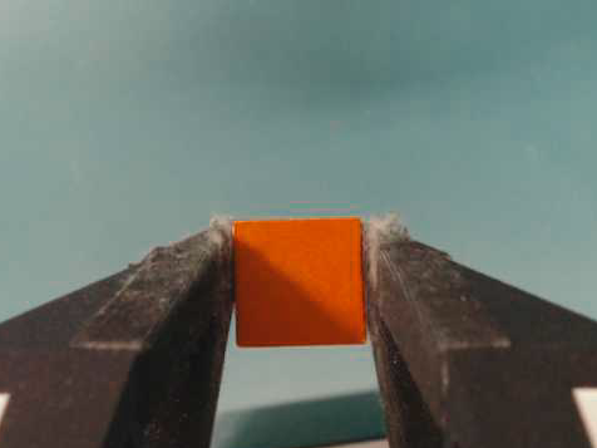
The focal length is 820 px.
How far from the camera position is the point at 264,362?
0.321 metres

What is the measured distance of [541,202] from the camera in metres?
0.319

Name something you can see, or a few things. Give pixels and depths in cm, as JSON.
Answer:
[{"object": "teal table", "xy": [473, 63], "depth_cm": 32.3}, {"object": "block", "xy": [299, 280], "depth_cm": 15.4}]

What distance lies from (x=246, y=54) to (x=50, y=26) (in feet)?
0.268

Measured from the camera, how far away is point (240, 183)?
32.6 centimetres

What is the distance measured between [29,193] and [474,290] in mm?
260

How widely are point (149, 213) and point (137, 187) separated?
0.039 feet

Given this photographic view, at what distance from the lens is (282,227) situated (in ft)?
0.506

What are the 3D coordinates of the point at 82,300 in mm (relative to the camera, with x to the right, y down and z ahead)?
(-28, 10, 104)

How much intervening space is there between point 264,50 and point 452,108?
79mm

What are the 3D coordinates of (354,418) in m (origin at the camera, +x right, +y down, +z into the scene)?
(0.022, 0.076, 0.318)

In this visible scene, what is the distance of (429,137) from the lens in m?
0.322

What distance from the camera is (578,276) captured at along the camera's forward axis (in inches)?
12.46

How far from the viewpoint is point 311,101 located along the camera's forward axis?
0.326 meters

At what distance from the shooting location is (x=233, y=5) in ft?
1.082
